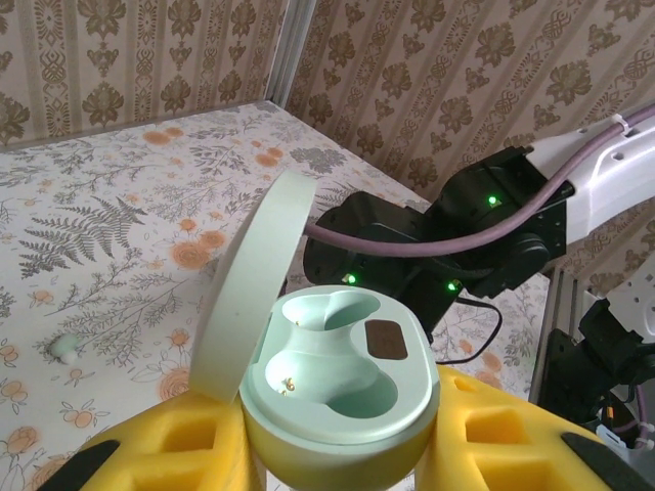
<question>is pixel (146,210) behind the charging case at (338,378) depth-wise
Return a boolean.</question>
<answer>True</answer>
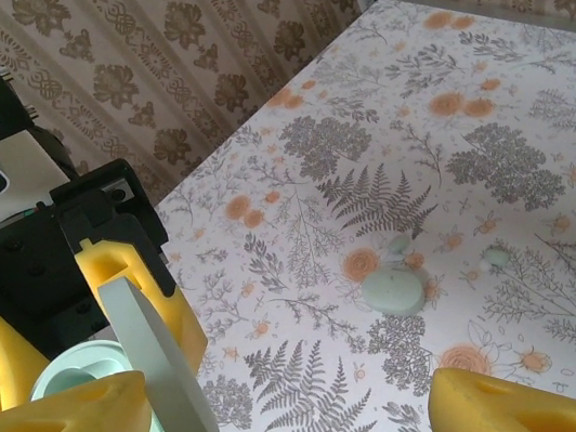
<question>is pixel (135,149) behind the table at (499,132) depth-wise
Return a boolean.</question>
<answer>True</answer>
